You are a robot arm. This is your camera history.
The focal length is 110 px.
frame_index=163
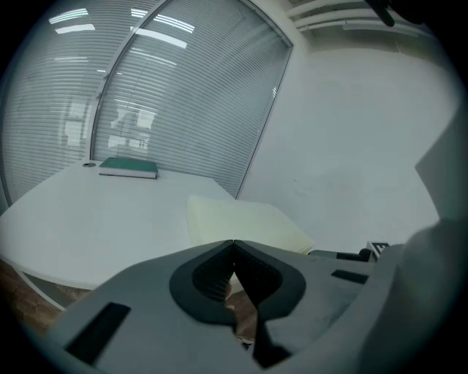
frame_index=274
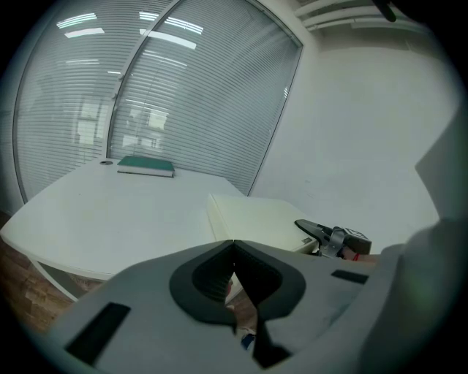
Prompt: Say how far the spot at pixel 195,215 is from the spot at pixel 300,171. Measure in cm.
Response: 91

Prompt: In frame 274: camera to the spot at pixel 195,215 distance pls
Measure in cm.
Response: 31

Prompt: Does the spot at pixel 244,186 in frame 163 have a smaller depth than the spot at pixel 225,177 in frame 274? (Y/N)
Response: N

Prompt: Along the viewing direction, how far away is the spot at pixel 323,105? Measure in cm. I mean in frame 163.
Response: 64

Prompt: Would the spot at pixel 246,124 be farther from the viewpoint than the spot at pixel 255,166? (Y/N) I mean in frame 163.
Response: N

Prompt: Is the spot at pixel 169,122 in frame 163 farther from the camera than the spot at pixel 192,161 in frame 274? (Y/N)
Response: N

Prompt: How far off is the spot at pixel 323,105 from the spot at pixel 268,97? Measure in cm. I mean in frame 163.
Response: 47

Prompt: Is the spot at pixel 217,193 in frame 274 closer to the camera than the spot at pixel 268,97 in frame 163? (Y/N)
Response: Y

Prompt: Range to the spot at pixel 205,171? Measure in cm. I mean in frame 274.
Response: 75

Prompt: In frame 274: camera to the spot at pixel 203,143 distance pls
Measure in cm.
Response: 66

